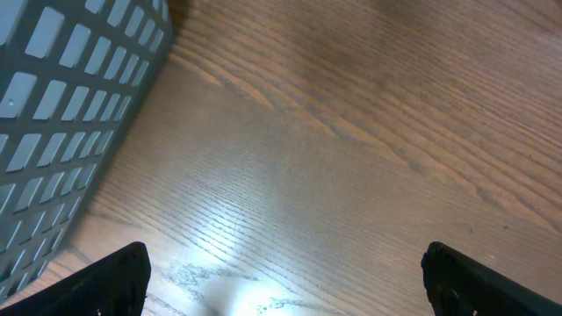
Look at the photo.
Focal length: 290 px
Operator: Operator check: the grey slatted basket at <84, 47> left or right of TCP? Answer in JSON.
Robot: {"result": "left"}
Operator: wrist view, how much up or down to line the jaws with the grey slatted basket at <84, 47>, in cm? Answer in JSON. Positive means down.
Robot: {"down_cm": -5.7}
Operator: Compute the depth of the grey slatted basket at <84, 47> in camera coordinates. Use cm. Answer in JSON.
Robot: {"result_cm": 17.7}
